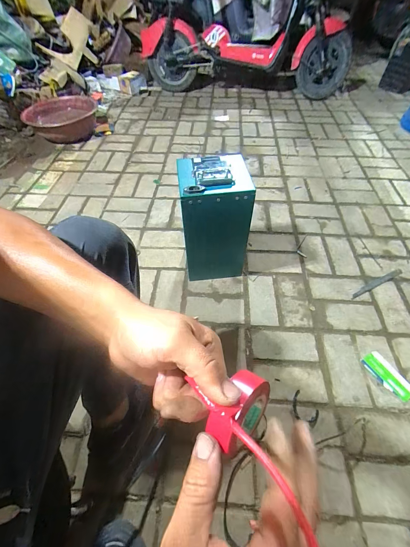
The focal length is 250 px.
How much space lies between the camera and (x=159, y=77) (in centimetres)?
179.7

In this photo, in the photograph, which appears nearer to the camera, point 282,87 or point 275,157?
point 275,157

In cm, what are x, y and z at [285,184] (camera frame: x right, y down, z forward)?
(37.2, -41.0, 113.2)

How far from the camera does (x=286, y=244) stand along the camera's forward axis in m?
0.91

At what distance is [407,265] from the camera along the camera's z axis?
840 millimetres

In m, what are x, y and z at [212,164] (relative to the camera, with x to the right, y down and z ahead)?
(0.020, -0.279, 0.630)

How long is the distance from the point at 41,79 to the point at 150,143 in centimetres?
78.4

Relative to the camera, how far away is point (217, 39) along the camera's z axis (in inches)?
66.03

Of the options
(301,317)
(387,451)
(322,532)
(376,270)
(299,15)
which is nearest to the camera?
(322,532)

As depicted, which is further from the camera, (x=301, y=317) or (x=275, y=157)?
(x=275, y=157)

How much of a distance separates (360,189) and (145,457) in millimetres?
1269

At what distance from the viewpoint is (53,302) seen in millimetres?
229

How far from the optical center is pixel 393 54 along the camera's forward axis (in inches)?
65.60

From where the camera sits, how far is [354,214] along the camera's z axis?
1.01 m

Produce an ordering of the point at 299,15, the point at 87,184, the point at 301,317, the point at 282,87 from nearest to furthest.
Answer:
the point at 301,317, the point at 87,184, the point at 299,15, the point at 282,87

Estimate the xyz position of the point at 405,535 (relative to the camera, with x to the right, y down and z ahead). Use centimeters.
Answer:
(38.1, 49.6, 46.5)

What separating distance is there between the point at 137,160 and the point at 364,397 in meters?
1.35

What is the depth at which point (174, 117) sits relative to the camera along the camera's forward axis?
5.063 feet

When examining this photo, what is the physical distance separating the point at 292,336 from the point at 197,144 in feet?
3.75

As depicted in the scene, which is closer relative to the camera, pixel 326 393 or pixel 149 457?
pixel 149 457

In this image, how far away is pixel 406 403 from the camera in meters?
0.60

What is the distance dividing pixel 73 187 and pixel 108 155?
0.961 ft

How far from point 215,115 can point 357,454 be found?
68.95 inches
